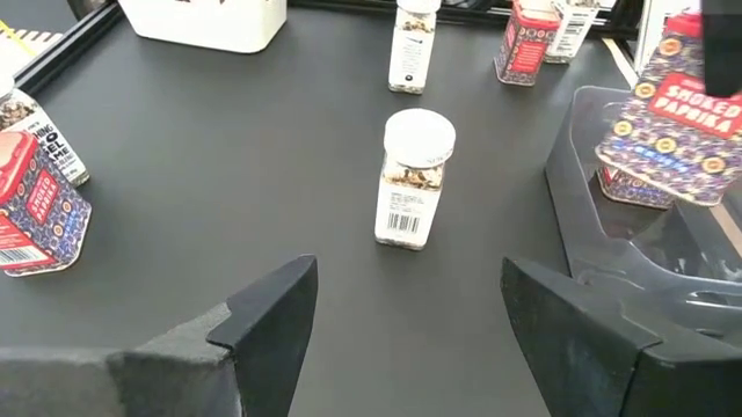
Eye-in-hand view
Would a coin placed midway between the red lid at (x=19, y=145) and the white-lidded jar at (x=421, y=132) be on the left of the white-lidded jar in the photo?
yes
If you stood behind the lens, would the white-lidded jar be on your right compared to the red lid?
yes
